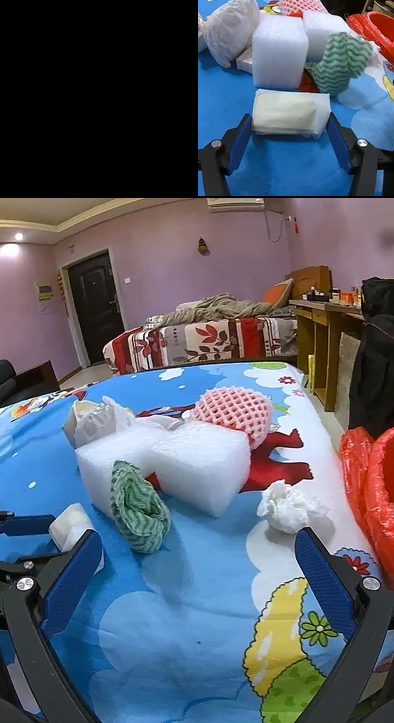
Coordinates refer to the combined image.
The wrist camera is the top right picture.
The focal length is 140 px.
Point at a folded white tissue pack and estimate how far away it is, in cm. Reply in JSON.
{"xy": [290, 113], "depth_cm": 11.3}
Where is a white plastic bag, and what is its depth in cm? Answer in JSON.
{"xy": [231, 32], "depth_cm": 13.9}
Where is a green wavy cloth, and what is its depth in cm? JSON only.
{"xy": [340, 66], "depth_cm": 12.2}
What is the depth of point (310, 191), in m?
0.094
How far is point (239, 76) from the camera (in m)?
0.163
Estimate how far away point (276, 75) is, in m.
0.145
